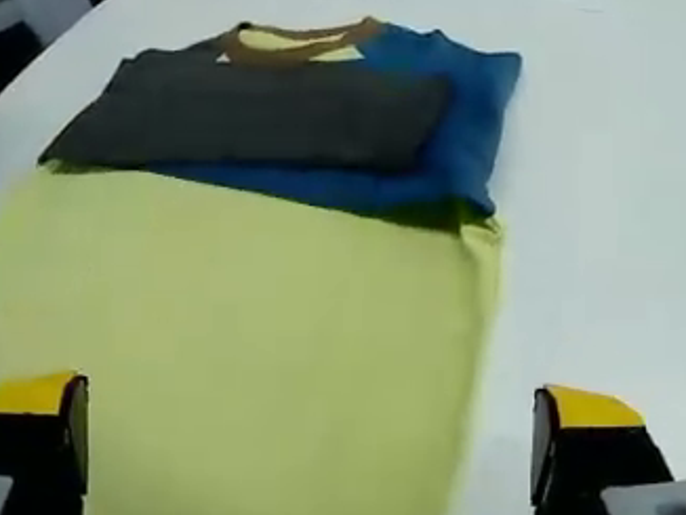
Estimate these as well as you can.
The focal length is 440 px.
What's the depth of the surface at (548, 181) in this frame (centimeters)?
20.5
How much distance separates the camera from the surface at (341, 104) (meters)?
0.258
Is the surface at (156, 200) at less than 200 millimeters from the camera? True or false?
false
